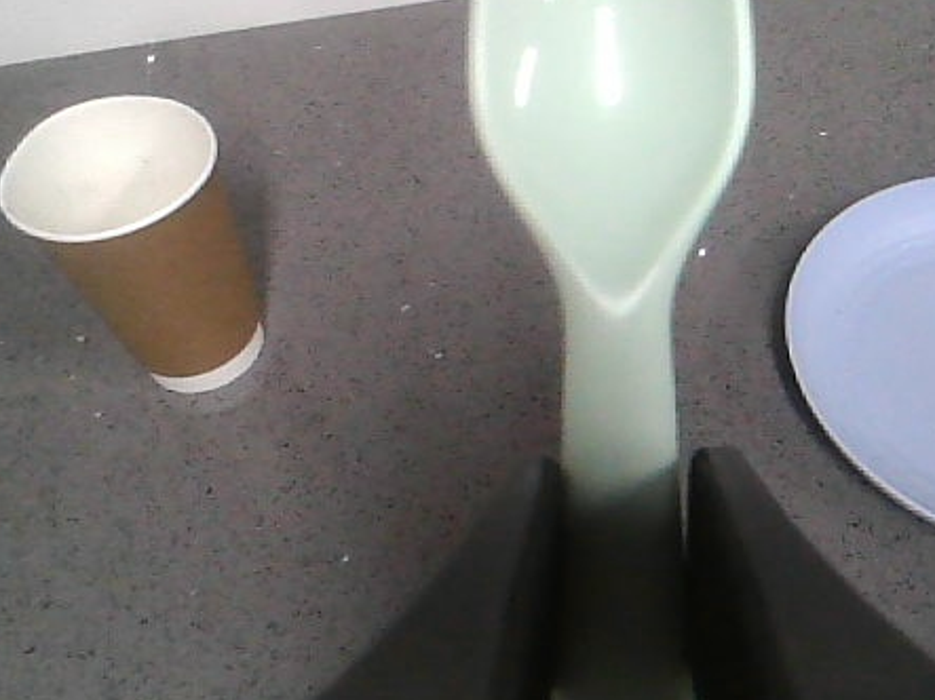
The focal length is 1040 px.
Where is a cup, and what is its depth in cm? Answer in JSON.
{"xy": [115, 182], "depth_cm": 48.2}
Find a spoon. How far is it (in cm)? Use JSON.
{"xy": [611, 45], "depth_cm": 13.7}
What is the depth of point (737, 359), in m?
0.527
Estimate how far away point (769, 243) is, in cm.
57.9
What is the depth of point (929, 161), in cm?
62.3
